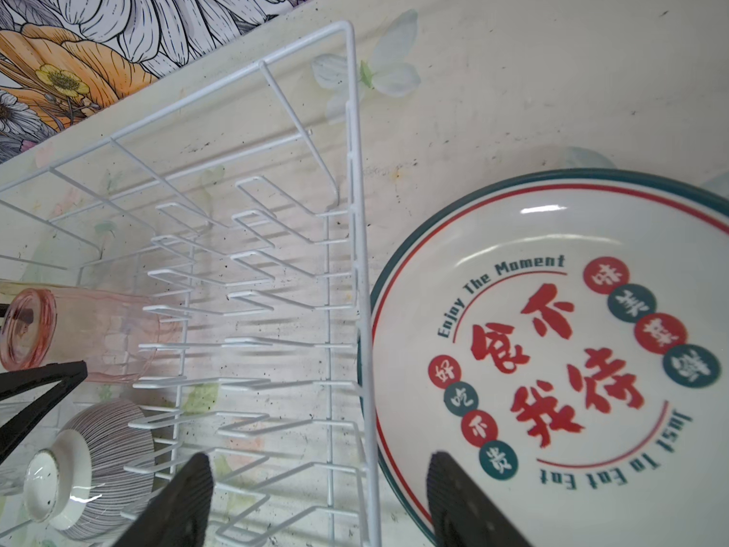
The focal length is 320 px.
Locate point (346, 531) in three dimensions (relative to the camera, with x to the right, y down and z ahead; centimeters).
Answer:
(-1.4, 17.2, 22.2)

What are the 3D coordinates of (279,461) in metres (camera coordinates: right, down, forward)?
(-0.070, 0.142, 0.248)

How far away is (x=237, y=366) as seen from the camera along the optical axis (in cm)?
27.9

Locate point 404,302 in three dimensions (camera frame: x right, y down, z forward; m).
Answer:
(0.023, 0.018, 0.208)

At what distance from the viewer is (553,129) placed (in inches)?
9.68

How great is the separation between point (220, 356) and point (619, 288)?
292 mm

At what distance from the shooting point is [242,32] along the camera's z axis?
405mm

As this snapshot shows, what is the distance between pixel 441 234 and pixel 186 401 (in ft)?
0.888

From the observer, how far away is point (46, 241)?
1.405 ft

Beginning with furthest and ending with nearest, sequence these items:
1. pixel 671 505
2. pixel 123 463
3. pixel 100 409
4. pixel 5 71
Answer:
pixel 5 71 > pixel 100 409 > pixel 123 463 > pixel 671 505

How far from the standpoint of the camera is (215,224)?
32.5 cm

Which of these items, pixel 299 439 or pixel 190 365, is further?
pixel 190 365

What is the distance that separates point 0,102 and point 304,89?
55.2cm

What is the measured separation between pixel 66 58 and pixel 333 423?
575 mm

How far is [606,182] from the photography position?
0.604 ft

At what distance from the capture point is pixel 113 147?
0.422 m

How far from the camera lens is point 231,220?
1.048 feet

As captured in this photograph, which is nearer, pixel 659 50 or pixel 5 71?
pixel 659 50

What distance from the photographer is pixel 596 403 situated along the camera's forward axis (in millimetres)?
178

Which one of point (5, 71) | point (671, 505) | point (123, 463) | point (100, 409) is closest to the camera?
point (671, 505)

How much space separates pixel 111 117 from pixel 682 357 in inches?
25.21

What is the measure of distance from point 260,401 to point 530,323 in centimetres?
20.9

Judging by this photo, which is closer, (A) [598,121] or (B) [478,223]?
(B) [478,223]
